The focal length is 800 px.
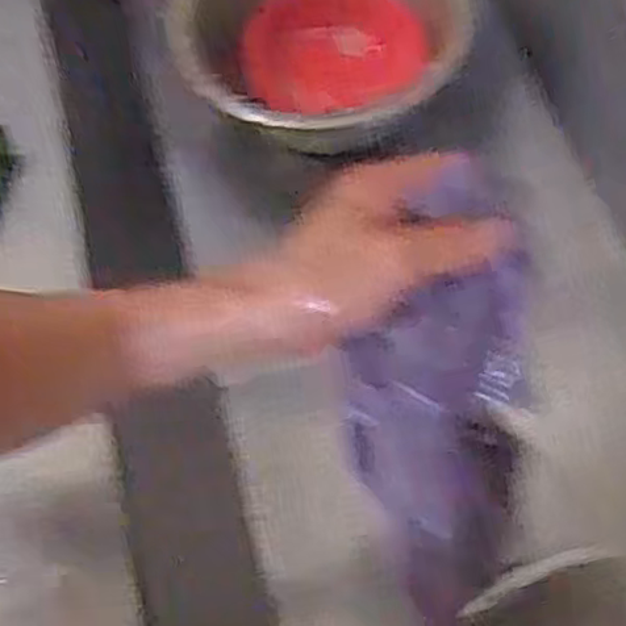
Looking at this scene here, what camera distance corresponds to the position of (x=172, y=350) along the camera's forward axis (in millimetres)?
405

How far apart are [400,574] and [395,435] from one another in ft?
0.34

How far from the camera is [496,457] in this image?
1.436 ft

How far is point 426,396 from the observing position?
415 mm

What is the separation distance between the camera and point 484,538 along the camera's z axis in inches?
18.29

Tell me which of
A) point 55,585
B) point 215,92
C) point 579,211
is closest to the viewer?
point 55,585

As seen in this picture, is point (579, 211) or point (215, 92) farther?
point (579, 211)

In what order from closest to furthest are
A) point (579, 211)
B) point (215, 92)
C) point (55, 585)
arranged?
1. point (55, 585)
2. point (215, 92)
3. point (579, 211)

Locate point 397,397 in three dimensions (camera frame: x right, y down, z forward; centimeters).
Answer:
(4.5, 4.4, 41.1)

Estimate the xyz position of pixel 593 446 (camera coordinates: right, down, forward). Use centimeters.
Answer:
(22.4, 10.6, 60.8)

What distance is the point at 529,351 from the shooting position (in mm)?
413

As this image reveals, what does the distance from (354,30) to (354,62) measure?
35 millimetres

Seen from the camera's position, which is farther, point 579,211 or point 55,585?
point 579,211

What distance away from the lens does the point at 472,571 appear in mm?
475

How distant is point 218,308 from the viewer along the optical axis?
393 millimetres

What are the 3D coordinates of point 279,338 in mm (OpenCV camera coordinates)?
(-14, 13, 396)

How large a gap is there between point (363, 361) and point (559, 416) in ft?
0.93

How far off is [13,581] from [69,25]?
87.2 centimetres

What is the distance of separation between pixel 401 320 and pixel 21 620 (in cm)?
29.1

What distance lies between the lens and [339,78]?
889 millimetres

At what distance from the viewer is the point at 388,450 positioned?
1.442 feet

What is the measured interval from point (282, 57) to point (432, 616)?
0.62 m
